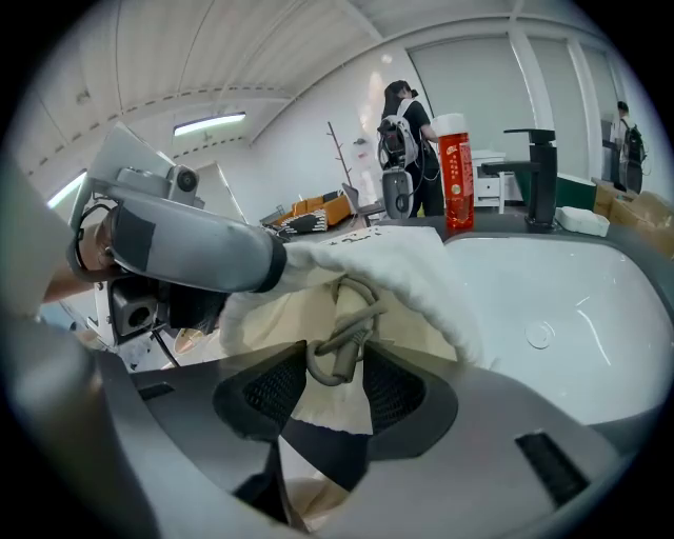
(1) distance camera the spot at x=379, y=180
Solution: roughly 95in
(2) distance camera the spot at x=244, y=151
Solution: roughly 131in
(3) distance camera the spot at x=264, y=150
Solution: roughly 131in
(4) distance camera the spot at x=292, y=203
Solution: roughly 156in
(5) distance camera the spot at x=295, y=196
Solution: roughly 148in
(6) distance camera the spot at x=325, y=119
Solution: roughly 90in
